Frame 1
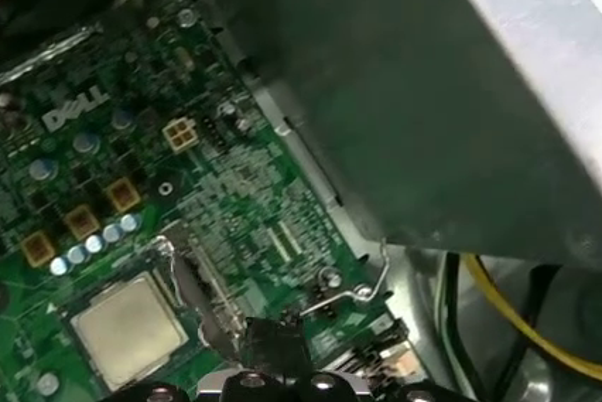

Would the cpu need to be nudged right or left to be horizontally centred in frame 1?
right
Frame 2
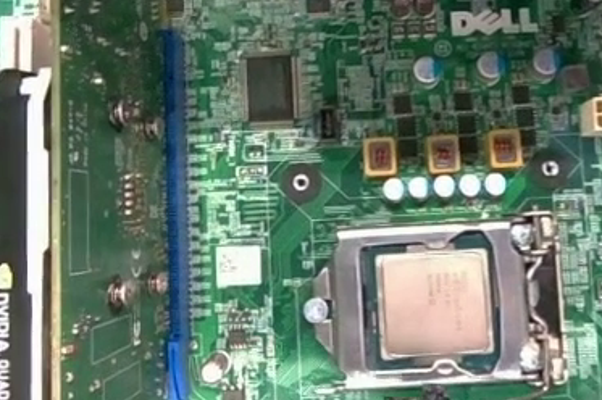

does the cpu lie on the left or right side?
right
